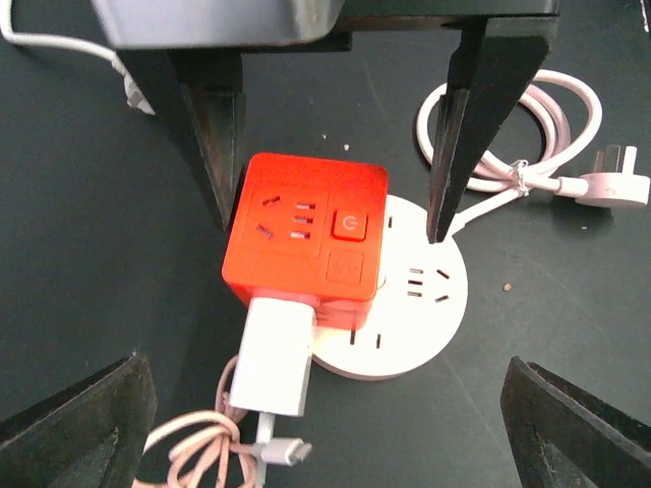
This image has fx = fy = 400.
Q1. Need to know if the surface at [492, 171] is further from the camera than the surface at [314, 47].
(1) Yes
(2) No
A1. 1

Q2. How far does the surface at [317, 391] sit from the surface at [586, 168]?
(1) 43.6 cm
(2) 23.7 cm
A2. 2

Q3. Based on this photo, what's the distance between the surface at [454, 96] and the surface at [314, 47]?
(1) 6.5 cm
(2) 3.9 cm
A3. 1

